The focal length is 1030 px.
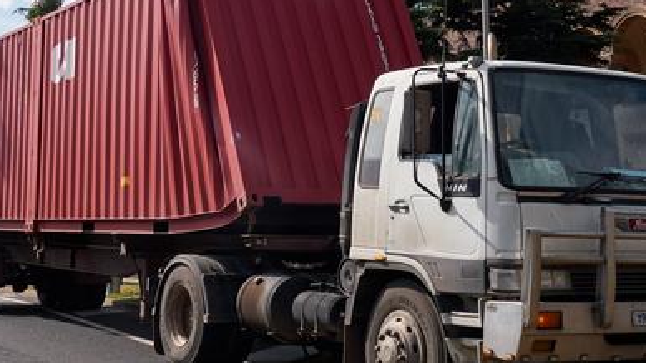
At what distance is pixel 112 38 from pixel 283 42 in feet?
8.32

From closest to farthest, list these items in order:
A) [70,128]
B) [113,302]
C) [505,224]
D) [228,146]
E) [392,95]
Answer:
1. [505,224]
2. [392,95]
3. [228,146]
4. [70,128]
5. [113,302]

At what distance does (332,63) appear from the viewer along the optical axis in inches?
396

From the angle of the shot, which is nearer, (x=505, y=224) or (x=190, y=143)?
(x=505, y=224)

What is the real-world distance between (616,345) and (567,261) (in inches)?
26.7

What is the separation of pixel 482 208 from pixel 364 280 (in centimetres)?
148

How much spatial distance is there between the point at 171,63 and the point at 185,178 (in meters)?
1.16

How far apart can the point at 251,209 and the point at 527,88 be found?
10.1 ft

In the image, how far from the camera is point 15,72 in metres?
14.5

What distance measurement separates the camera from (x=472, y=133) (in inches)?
268

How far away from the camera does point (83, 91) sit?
12210 mm

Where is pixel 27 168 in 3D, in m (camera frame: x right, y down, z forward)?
(-4.00, -0.18, 13.76)

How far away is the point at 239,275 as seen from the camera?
948 cm

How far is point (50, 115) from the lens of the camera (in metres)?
13.1

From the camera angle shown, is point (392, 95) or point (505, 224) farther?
point (392, 95)

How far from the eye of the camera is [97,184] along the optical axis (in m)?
11.7

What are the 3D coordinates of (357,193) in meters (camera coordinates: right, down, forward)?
(0.27, 0.09, 7.96)

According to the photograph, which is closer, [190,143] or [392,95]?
[392,95]

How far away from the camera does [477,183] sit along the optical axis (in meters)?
6.65

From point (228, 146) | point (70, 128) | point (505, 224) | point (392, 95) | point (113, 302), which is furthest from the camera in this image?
point (113, 302)

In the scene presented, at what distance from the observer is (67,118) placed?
12.6 meters

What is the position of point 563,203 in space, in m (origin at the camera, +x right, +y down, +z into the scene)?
(1.53, 0.14, 6.57)

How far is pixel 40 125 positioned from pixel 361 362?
7.25m
